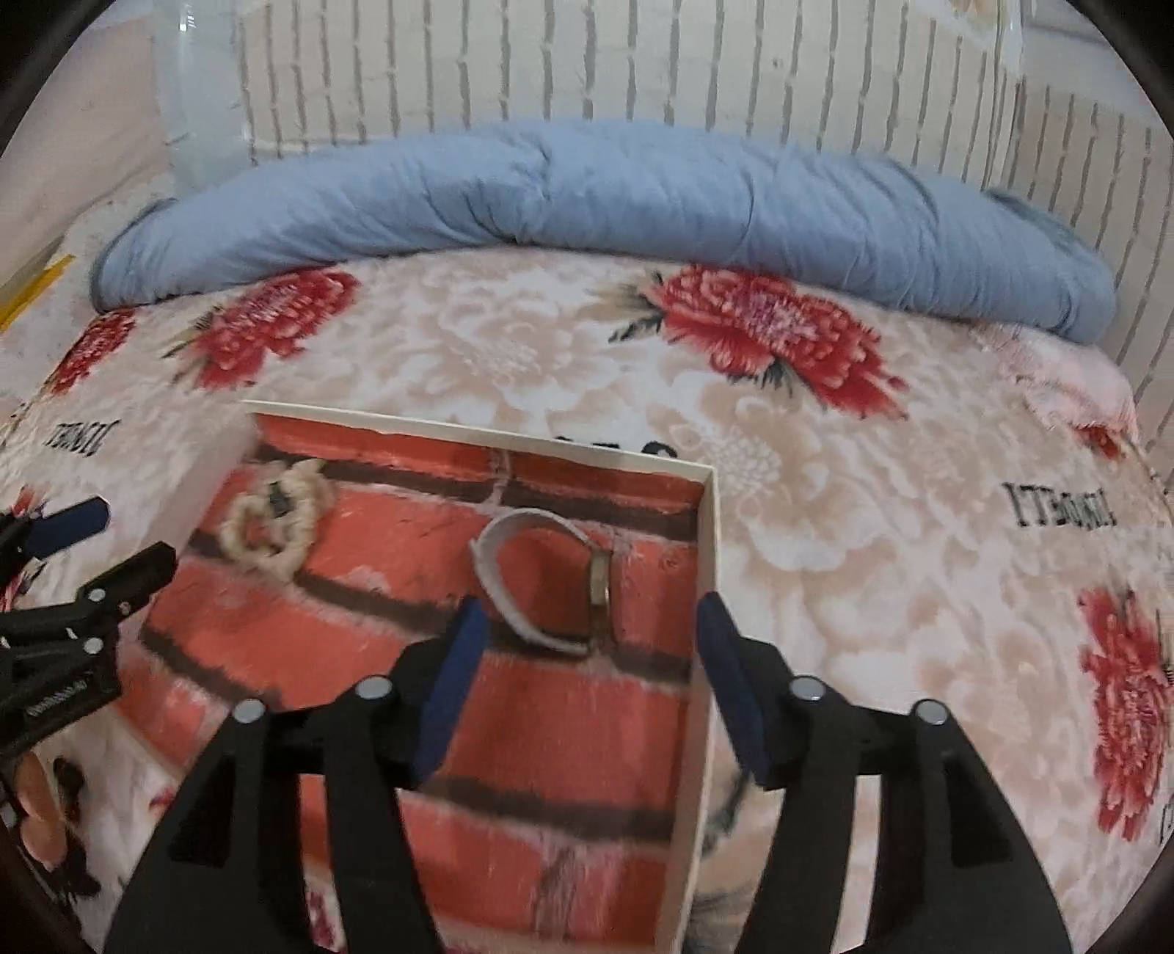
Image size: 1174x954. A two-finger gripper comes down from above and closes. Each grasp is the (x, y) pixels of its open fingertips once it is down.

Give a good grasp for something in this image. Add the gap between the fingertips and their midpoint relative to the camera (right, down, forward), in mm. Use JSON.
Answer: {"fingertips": [[432, 577], [562, 597]], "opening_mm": 66, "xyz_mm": [-45, 51, 212]}

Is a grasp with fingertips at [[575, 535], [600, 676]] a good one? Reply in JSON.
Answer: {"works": false, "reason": "blocked"}

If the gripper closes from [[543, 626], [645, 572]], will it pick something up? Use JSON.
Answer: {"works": true}

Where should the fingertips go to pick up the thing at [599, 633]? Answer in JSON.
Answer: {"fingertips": [[561, 608], [630, 597]]}

